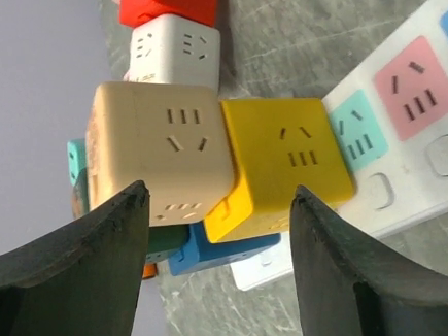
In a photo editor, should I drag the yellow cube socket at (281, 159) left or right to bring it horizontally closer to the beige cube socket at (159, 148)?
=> Left
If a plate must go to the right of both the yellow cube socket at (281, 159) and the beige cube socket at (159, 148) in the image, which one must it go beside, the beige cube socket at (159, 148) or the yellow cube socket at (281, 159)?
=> The yellow cube socket
